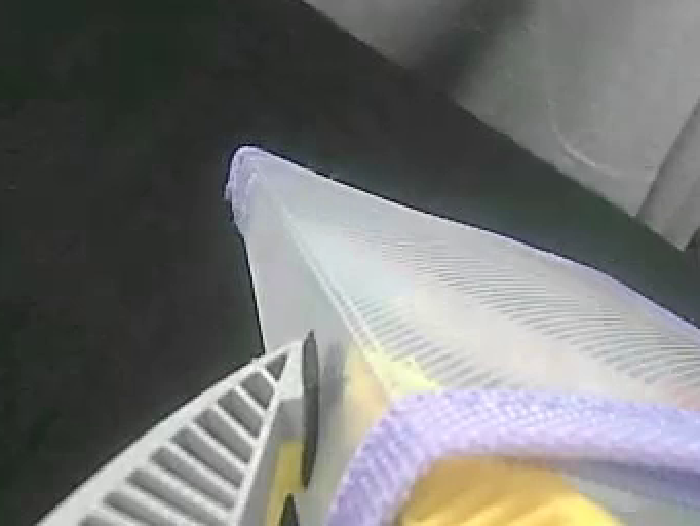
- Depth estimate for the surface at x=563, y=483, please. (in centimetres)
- 10.5 centimetres.
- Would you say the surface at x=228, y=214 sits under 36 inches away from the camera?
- Yes.
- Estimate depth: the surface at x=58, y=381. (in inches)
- 13.1 inches.
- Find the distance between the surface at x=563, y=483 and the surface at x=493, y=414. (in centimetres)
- 1.1 centimetres.
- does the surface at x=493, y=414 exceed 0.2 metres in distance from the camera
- No.
